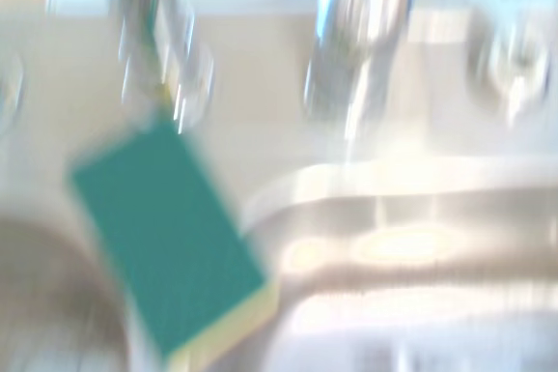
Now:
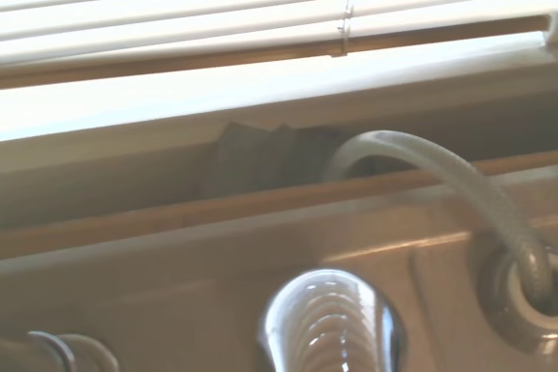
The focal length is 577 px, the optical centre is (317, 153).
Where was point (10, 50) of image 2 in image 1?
out of view
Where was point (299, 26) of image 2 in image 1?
out of view
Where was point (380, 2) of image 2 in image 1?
out of view
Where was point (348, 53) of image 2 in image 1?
out of view
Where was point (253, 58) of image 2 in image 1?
out of view
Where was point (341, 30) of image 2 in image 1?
out of view
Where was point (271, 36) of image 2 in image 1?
out of view
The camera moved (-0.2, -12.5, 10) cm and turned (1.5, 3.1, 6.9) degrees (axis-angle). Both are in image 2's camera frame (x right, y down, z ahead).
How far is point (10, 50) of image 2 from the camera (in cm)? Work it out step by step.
Match in image 1: out of view, so can't triangulate
Depth ≈ 32.5 cm
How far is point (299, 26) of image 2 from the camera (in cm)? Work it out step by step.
Match in image 1: out of view, so can't triangulate
Depth ≈ 36.1 cm
